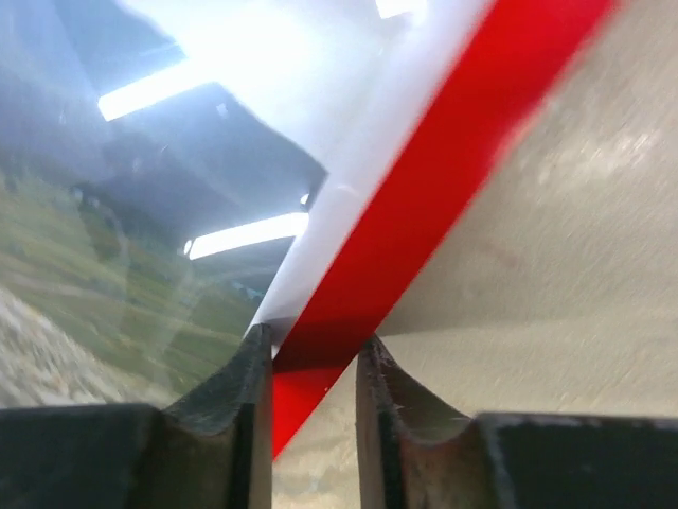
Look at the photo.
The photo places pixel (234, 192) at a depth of 137 millimeters.
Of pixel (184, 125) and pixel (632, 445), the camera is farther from pixel (184, 125).
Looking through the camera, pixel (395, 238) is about 114 millimeters away.
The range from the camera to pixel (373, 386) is 97 millimeters.
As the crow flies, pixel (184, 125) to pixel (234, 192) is 23 millimeters.
